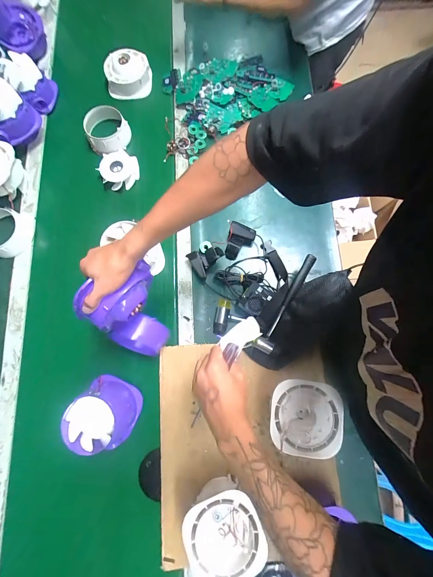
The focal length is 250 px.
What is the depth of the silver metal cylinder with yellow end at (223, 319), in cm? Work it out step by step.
Edge pixels: (225, 299), (218, 336)
True size: about 9.4 cm
Size in the image = sqrt((225 - 218)^2 + (336 - 299)^2) = 38 px
Distance from the camera = focal length * true size / size in the image = 250 * 9.4 / 38 = 61.8 cm
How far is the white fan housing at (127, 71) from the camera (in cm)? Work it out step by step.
Edge pixels: (127, 48), (127, 100)
True size: about 15.8 cm
Size in the image = 100 - 48 = 52 px
Distance from the camera = focal length * true size / size in the image = 250 * 15.8 / 52 = 76.0 cm
